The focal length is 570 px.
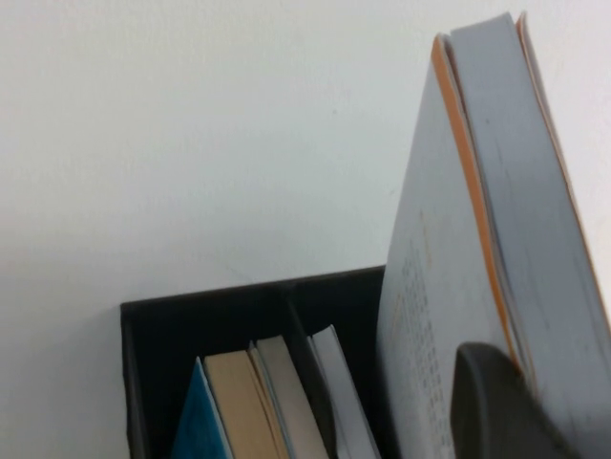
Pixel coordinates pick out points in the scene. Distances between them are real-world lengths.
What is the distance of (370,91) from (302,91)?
0.142 ft

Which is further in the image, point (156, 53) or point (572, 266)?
point (156, 53)

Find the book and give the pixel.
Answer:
(497,288)

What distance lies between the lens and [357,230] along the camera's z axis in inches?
13.99

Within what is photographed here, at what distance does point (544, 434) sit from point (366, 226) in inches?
11.04

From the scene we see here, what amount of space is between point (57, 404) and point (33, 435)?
0.029 metres

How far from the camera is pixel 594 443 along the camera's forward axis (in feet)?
0.291

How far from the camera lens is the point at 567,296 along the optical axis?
94mm

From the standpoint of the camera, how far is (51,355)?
322mm

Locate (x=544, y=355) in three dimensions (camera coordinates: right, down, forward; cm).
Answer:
(3.9, 1.9, 9.4)

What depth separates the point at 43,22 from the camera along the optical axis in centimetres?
26.7

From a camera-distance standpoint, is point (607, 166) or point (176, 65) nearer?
point (176, 65)

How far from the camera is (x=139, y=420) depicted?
10.32 inches

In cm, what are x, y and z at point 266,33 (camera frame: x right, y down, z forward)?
(-1.8, -10.7, 30.5)

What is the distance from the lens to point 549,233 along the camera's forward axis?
9.9 cm

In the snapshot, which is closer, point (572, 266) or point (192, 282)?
point (572, 266)

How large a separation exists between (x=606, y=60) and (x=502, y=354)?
37.8cm

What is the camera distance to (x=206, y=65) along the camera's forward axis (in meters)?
0.297
